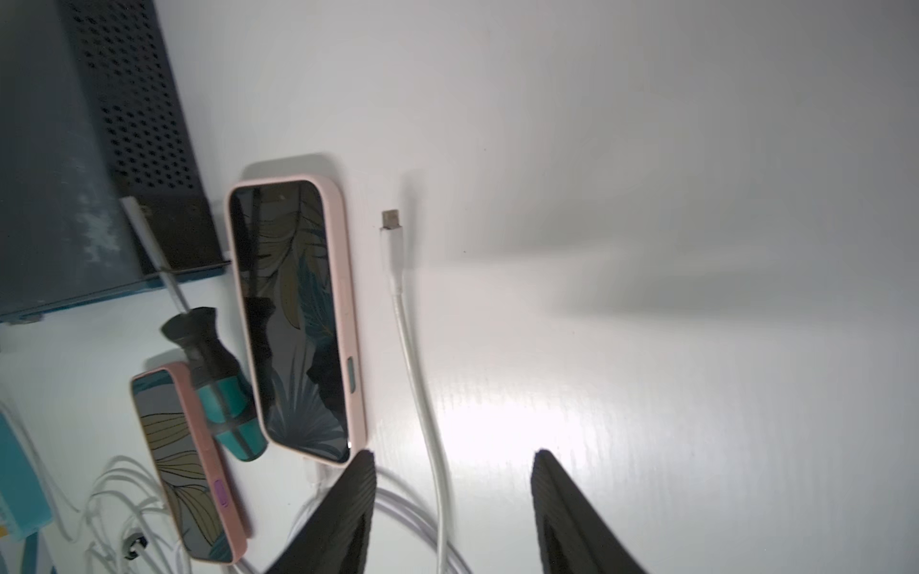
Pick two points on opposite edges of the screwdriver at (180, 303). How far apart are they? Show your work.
Real size ≈ 15.6 cm
Endpoints: (128, 196), (255, 458)
Size in the image = √((255 − 128)² + (458 − 196)²) = 291 px
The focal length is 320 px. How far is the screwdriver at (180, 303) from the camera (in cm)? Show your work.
Depth = focal length × real size / size in the image = 320 × 15.6 / 291 = 17.2 cm
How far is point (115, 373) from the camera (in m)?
0.295
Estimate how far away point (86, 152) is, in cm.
16.6
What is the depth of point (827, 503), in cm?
10.9
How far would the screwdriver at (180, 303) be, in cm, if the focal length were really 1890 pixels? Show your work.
Depth = focal length × real size / size in the image = 1890 × 15.6 / 291 = 101.3 cm
